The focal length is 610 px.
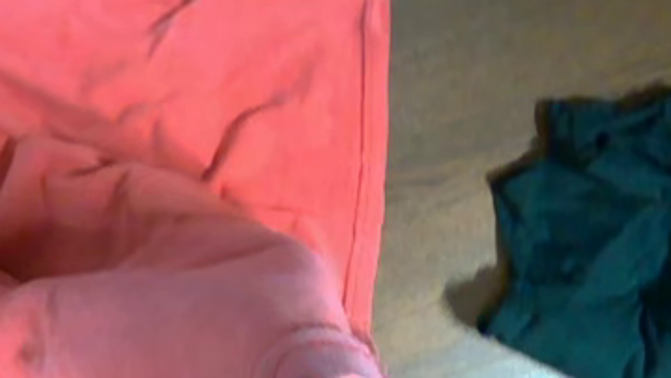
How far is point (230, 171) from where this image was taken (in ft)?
1.310

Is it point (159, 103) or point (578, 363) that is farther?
point (159, 103)

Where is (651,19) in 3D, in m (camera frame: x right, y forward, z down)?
(0.231, 0.450, -0.124)

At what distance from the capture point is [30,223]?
37.5 centimetres

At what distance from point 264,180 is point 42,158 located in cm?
14.4

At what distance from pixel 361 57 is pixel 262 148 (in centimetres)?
9.6

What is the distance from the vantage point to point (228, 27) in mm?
427

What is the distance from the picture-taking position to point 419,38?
441 millimetres

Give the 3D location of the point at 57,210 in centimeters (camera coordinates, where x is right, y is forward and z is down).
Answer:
(-17.4, 37.2, 1.3)

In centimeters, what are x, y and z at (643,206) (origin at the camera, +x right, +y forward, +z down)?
(19.5, 38.9, 1.1)

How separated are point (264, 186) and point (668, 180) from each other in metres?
0.258

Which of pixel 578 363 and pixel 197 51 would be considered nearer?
pixel 578 363

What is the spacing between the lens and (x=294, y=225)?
398mm

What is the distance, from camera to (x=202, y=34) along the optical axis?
1.391ft

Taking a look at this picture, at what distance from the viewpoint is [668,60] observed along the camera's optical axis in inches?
17.48

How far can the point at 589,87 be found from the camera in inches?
17.23

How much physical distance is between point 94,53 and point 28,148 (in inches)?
3.23

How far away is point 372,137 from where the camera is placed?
1.365 ft

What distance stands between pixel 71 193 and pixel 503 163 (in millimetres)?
285

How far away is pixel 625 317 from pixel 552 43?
0.197 m
